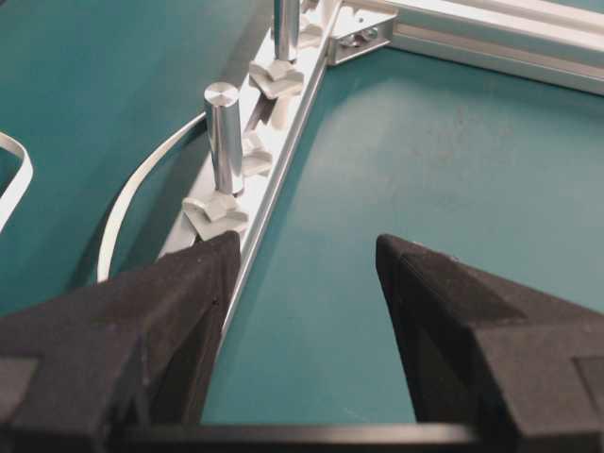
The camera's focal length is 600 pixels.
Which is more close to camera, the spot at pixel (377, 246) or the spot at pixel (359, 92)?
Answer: The spot at pixel (377, 246)
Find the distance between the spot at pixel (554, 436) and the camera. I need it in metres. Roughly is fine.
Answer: 0.07 metres
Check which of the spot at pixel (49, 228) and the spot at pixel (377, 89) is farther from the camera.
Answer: The spot at pixel (377, 89)
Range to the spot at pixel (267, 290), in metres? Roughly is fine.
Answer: 0.24 metres
